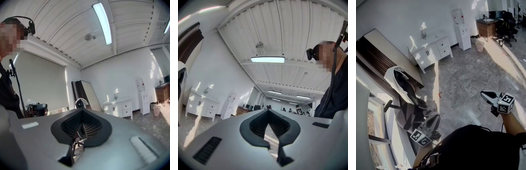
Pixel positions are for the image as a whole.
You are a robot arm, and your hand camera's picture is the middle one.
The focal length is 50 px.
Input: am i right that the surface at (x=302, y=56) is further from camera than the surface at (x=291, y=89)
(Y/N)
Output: N
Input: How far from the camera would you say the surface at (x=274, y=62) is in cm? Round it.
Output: 173
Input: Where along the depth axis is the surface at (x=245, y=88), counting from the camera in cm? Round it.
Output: 333
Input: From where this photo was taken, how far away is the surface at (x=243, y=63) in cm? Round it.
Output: 232
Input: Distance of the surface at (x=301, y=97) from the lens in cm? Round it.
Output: 402
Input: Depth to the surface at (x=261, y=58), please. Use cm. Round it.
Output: 156
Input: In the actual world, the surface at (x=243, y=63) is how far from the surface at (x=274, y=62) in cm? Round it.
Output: 151
